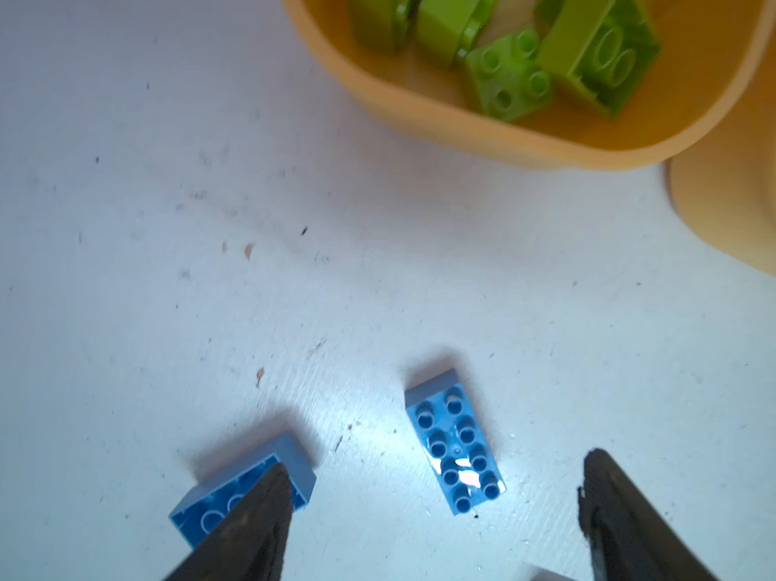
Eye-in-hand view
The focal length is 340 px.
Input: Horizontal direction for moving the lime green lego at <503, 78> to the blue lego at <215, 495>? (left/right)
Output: left
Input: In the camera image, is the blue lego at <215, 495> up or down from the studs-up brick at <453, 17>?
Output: down
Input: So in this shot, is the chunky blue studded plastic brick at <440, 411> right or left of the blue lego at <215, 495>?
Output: right
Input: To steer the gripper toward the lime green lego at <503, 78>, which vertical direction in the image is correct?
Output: up
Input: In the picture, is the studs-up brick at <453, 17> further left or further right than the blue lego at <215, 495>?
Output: right
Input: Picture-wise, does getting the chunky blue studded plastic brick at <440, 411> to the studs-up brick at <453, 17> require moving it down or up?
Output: up
